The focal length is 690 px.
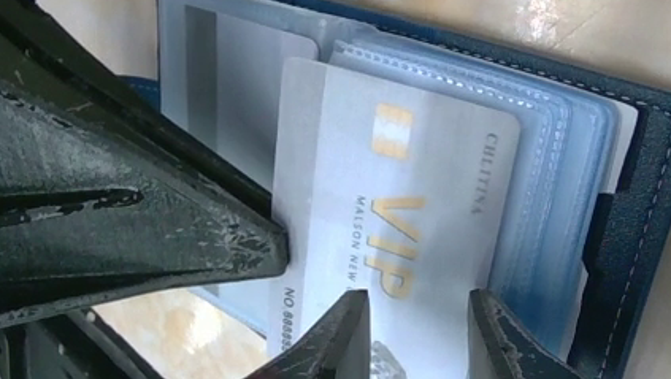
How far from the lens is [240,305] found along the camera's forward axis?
0.706 feet

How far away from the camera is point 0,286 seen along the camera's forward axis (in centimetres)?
16.6

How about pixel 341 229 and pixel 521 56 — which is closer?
pixel 521 56

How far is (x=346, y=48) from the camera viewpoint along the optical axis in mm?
154

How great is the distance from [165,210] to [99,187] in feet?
0.05

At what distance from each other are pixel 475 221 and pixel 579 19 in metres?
0.04

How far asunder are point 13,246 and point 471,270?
102 millimetres

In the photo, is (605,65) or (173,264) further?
(173,264)

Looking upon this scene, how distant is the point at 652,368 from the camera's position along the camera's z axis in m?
0.13

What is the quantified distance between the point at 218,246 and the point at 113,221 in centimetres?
2.3

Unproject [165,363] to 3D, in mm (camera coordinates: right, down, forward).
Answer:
(-64, 67, 274)

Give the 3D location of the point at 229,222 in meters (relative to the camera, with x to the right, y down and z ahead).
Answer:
(-0.023, 0.008, 0.160)

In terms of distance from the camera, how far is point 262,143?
18.7cm

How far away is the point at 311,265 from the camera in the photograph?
6.67 inches

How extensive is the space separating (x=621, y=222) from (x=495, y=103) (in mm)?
33

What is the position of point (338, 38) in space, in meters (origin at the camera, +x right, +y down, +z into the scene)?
(0.001, -0.034, 0.159)

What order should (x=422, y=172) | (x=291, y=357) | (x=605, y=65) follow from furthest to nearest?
(x=422, y=172) → (x=605, y=65) → (x=291, y=357)

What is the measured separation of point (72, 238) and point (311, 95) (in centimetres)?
6.2

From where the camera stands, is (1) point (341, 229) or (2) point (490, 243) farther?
(1) point (341, 229)

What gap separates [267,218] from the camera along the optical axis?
17.1 cm

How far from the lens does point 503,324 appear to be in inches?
4.52

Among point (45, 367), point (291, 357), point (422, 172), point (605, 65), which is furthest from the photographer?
point (45, 367)

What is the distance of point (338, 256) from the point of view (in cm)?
16.4
